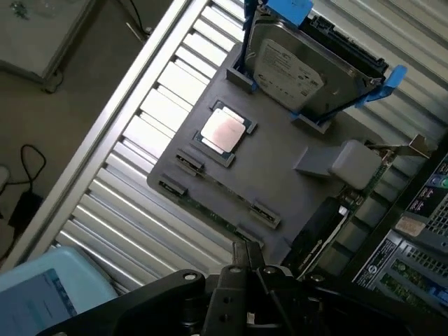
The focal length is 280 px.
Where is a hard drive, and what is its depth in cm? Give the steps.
Position in the image: (309, 66)
Edge pixels: (252, 25), (356, 99)
Span in the image = √((356 - 252)² + (99 - 25)²) = 128 px
Physical span ≈ 9.8 cm
Depth = focal length · physical span / span in the image = 280 · 9.8 / 128 = 21.4 cm
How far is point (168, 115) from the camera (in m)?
0.34
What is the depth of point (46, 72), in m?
1.07
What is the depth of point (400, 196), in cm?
32.5
